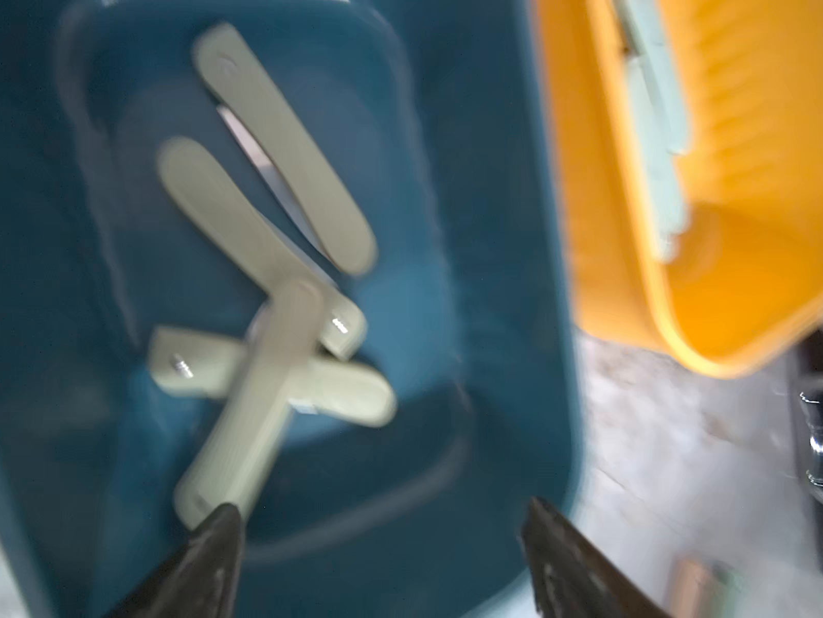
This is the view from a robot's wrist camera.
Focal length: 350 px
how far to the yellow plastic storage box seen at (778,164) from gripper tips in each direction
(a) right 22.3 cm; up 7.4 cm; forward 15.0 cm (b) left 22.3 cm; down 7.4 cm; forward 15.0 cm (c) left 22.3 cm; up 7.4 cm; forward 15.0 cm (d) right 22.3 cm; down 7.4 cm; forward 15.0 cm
a
